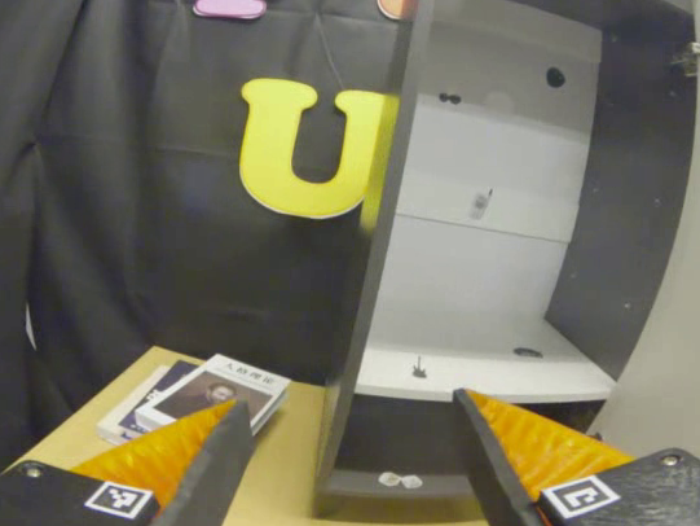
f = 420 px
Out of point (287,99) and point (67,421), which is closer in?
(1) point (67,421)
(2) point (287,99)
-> (1) point (67,421)
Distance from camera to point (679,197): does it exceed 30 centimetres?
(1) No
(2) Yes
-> (2) Yes
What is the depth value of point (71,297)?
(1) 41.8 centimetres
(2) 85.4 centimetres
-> (2) 85.4 centimetres
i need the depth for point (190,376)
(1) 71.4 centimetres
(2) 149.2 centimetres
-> (1) 71.4 centimetres
